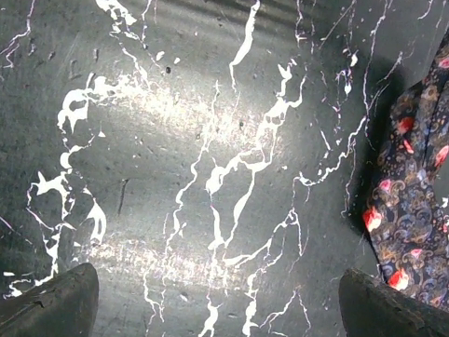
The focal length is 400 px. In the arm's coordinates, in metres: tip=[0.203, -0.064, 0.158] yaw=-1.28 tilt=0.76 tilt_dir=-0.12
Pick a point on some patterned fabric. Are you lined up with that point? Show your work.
Patterned fabric: at (429, 111)
Where the gripper would land, going straight down: (146, 214)
Error right in the picture ≈ 0.213 m
Error up in the picture ≈ 0.074 m
Picture right, in the arm's axes = (cos(yaw), sin(yaw)) = (cos(-1.28), sin(-1.28)) = (0.287, -0.958)
Picture up, in the arm's axes = (-sin(yaw), cos(yaw)) = (0.958, 0.287)
Move = error right × picture right + error up × picture up = 0.213 × (0.287, -0.958) + 0.074 × (0.958, 0.287) = (0.132, -0.183) m
Target = tip + move = (0.203, -0.064) + (0.132, -0.183) = (0.335, -0.247) m
Distance to move = √(0.132² + (-0.183)²) = 0.226 m
Lined up (within 0.02 m)? 0.226 ≥ 0.02, so no
